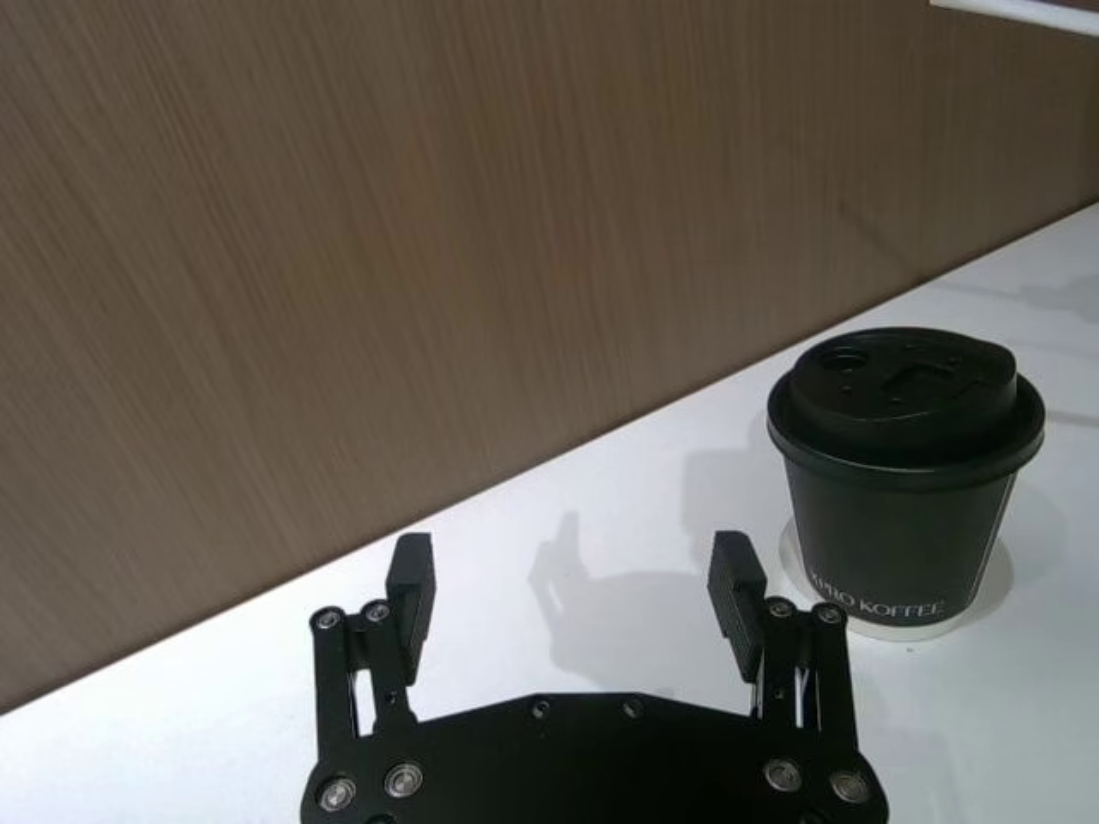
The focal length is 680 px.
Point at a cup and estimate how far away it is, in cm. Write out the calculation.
Location: (902, 428)
Endpoints: (768, 416), (1001, 517)
Span in pixels = sqrt((1001 - 768)^2 + (517 - 416)^2) = 254 px
True span ≈ 8.6 cm
Depth = focal length * true span / span in pixels = 680 * 8.6 / 254 = 23.0 cm
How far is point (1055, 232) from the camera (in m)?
0.574
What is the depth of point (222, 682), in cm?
33.7
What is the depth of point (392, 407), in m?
0.379
